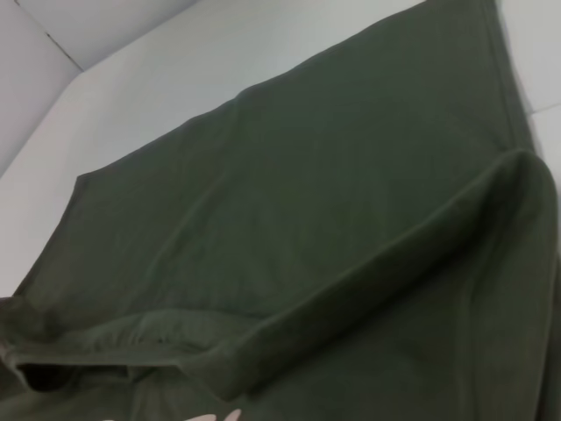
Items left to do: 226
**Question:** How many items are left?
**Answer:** 226 items

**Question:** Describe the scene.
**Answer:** A dark green piece of fabric, possibly a garment, lies on a white surface. Its far part is spread fairly flat, while the nearer part is folded over with a raised edge. Small pale marks show at the bottom edge of the view.

**Question:** Which is the more faraway one, the table at (158, 79) or the point at (92, 52)?
**Answer:** Comparing the table at (158, 79) with the point at (92, 52), the object at greater depth is the point at (92, 52).

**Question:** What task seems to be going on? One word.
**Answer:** Folding

**Question:** Compare the depth of the point at (337, 145) and the point at (61, 42); which is closer to the camera?
**Answer:** Of the point at (61, 42) and the point at (337, 145), the one nearer the lens is the point at (337, 145).

**Question:** I'd like the distance from the camera to the shirt at (308, 175).
**Answer:** In camera coordinates, the shirt at (308, 175) has a depth of 41.4 cm.

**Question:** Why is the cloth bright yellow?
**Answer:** It isn't yellow; the cloth is dark green.

